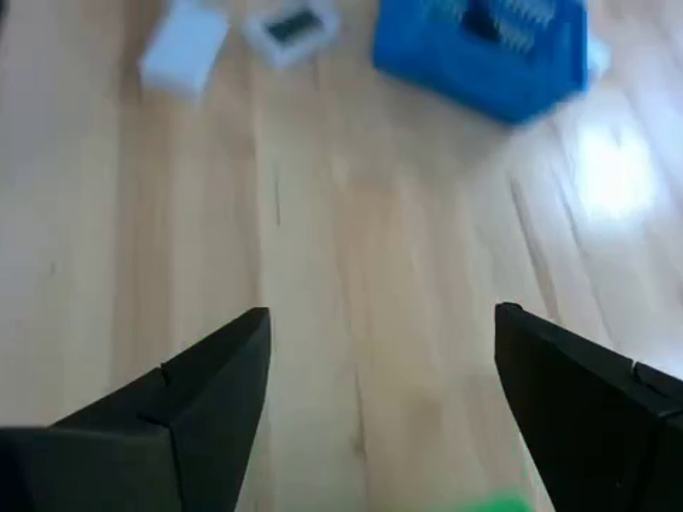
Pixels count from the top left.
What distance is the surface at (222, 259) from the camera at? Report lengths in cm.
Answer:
about 24.6 cm
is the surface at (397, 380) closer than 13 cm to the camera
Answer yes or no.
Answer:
no
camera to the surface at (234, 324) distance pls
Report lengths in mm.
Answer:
about 95 mm
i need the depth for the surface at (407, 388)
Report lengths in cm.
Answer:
about 24.8 cm
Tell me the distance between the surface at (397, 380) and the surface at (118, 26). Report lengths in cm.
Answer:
about 27.2 cm
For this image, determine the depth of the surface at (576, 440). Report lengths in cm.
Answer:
about 7.5 cm
